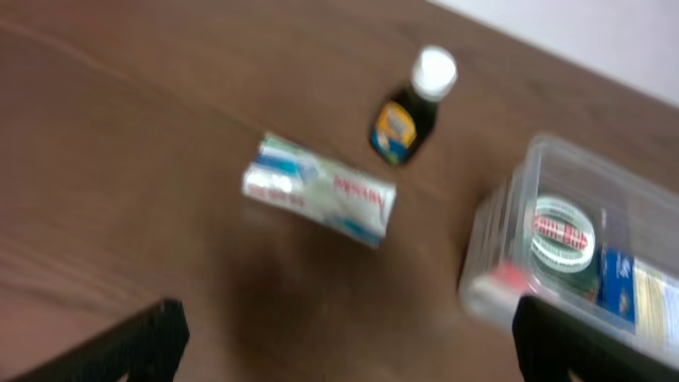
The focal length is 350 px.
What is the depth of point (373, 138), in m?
0.34
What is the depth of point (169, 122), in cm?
31.4
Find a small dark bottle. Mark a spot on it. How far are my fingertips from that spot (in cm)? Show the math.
Where the fingertips would meet: pixel (338, 313), depth ≈ 9.5 cm
Small dark bottle: pixel (401, 127), depth ≈ 30.5 cm
Forward = object depth − fingertip depth = 30.5 − 9.5 = 21.0 cm
Right of the fingertips ≈ 5.3 cm
Down from the fingertips ≈ -9.0 cm
Total distance = √(forward² + right² + down²) = √(21.0² + 5.3² + (-9.0)²) = 23.5 cm
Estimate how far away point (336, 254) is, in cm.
29.0
